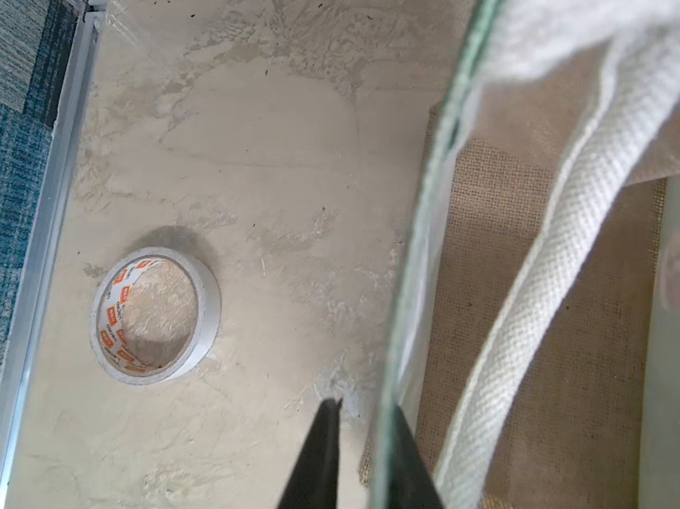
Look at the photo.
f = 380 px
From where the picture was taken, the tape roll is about 28.4 centimeters away.
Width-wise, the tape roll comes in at 9.9 centimeters.
